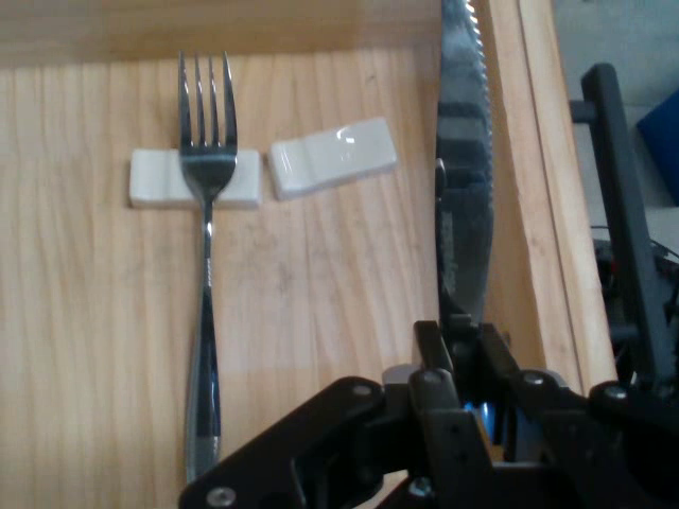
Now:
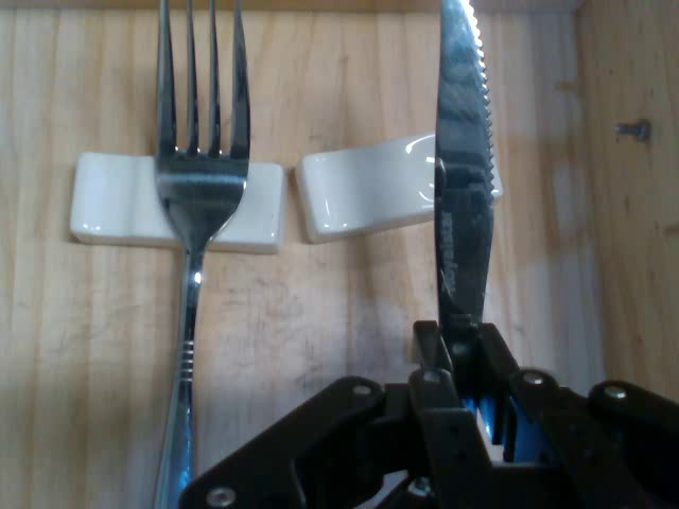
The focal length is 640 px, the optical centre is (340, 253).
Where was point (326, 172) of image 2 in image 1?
[286, 153]
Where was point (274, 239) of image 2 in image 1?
[256, 197]
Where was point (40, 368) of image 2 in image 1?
[114, 287]
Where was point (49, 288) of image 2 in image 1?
[116, 238]
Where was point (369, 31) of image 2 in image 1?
[310, 64]
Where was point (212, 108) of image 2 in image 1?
[213, 117]
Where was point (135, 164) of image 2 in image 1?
[166, 154]
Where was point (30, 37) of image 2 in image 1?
[91, 81]
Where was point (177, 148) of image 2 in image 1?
[192, 143]
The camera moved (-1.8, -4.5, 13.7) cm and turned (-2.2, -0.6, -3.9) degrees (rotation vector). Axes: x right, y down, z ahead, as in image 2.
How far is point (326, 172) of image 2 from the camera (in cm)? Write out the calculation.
In image 1: (286, 153)
Lens distortion: small
Corrected for the turn = (286, 153) rotated by (2.2, 0.6, 3.9) degrees = (300, 125)
Disparity in y = 125 - 172 = -47 px
Pixels from centre = 125 - 253 = -128 px
Depth = (focal length * move down - pixels from centre * move ahead) / disparity = (640 * (-4.5) - (-128) * 13.7) / (-47) = (-2880 - (-1753.6)) / (-47) = -1126.4 / (-47) = 24.0 cm
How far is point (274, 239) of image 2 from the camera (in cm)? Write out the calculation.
In image 1: (256, 197)
Lens distortion: small
Corrected for the turn = (256, 197) rotated by (2.2, 0.6, 3.9) degrees = (267, 167)
Disparity in y = 167 - 239 = -72 px
Pixels from centre = 167 - 253 = -86 px
Depth = (focal length * move down - pixels from centre * move ahead) / disparity = (640 * (-4.5) - (-86) * 13.7) / (-72) = (-2880 - (-1178.2)) / (-72) = -1701.8 / (-72) = 23.6 cm
